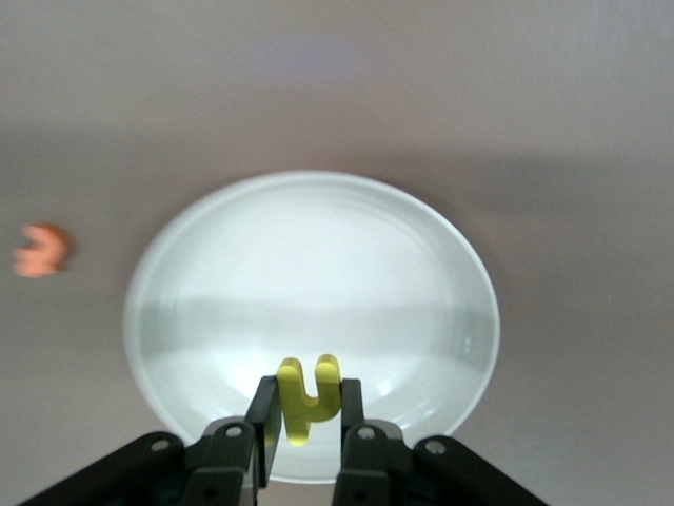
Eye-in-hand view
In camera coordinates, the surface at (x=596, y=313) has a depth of 246 mm.
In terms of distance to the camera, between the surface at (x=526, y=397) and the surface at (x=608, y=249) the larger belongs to the surface at (x=526, y=397).
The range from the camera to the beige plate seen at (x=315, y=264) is 223 mm.
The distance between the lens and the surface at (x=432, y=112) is 199 mm.
